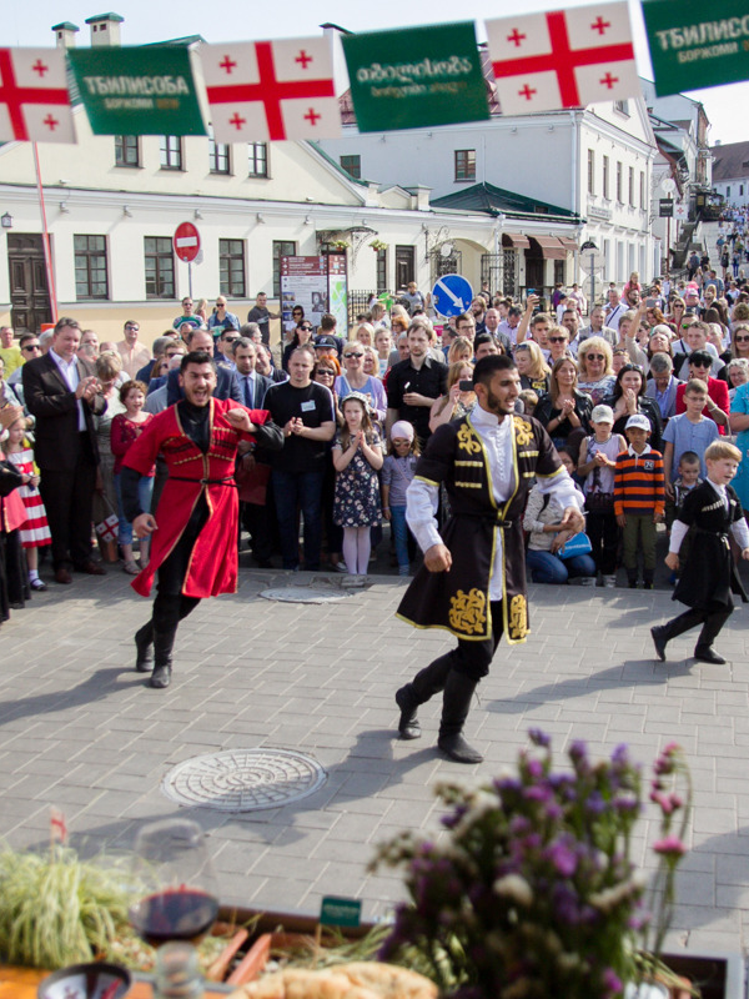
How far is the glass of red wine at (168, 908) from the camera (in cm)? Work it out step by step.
Opposite edges: (181, 818), (167, 998)
Real size ≈ 42.6 cm
Size in pixels = √((181 - 167)² + (998 - 818)²) = 181 px
Focal length ≈ 1110 px
Distance = focal length · real size / size in pixels = 1110 · 42.6 / 181 = 261.2 cm
